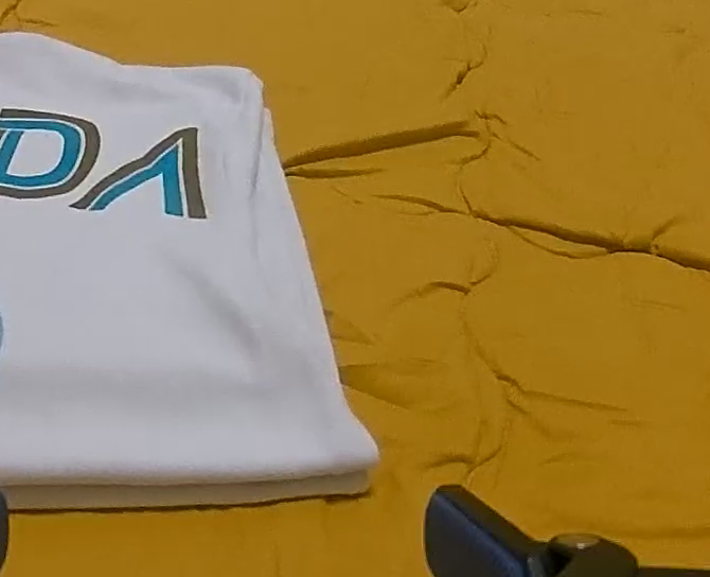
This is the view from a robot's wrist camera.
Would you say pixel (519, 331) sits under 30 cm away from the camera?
no
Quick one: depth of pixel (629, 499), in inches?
14.9 in
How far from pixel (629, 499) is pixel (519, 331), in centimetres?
11.9 cm
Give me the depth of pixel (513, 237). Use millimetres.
511 mm
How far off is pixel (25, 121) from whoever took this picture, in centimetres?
45.5 cm
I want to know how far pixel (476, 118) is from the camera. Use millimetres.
593 mm
